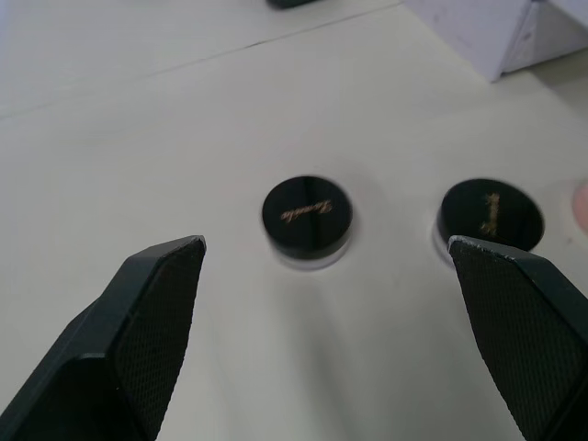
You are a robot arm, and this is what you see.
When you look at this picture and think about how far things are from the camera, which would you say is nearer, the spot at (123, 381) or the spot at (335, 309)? spot at (123, 381)
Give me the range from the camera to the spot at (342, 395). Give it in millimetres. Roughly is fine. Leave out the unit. 174
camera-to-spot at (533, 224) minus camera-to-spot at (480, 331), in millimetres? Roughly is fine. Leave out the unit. 103
